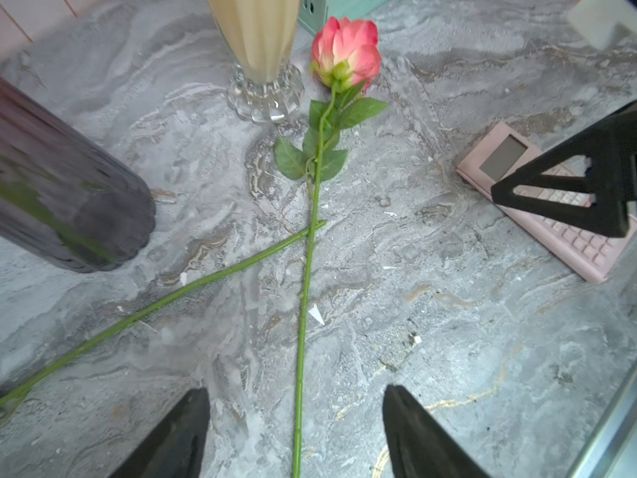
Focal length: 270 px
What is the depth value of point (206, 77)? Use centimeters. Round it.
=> 32 centimeters
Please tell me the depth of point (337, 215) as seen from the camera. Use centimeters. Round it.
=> 28 centimeters
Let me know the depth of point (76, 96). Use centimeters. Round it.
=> 30 centimeters
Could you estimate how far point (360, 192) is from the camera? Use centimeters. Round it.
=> 29 centimeters
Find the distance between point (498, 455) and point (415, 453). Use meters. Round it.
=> 0.22 meters
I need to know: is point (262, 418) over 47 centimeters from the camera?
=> No
